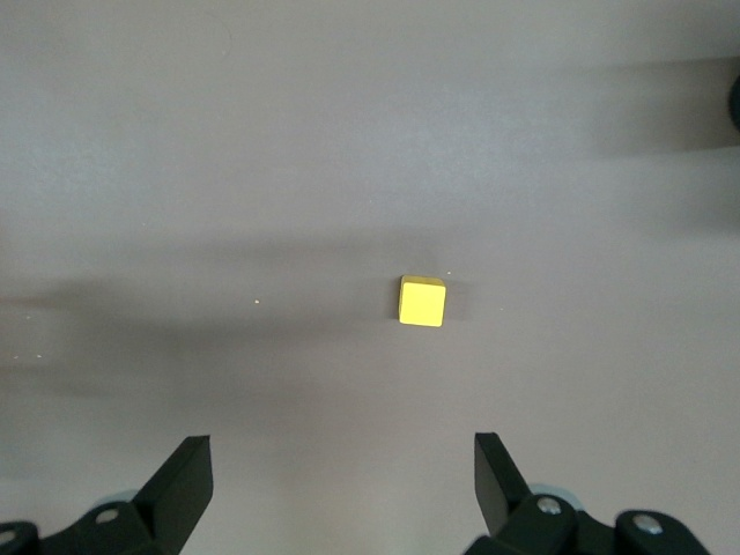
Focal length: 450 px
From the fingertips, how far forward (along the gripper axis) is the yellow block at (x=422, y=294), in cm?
36.2
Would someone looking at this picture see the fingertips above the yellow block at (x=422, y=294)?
no
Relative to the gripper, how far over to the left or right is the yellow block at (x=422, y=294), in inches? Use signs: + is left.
-2.8
